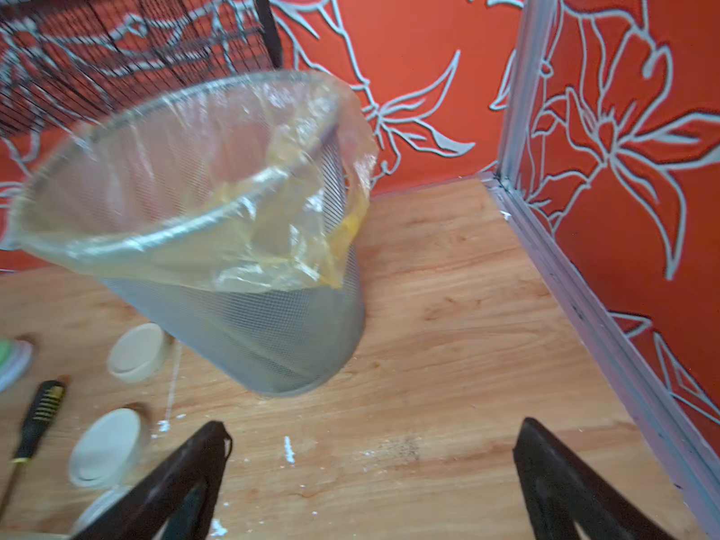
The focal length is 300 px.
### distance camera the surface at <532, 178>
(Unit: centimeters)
around 54 centimeters

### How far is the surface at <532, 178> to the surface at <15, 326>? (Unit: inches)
around 38 inches

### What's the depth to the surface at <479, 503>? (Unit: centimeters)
around 30 centimeters

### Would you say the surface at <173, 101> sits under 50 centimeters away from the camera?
yes

